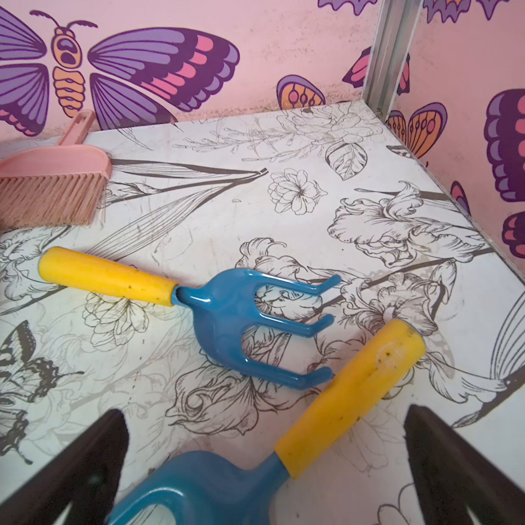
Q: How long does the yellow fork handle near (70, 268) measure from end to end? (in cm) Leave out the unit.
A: 9.9
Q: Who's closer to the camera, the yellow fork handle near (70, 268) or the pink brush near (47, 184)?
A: yellow fork handle
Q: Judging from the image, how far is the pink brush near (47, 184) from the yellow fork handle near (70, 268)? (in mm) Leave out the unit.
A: 133
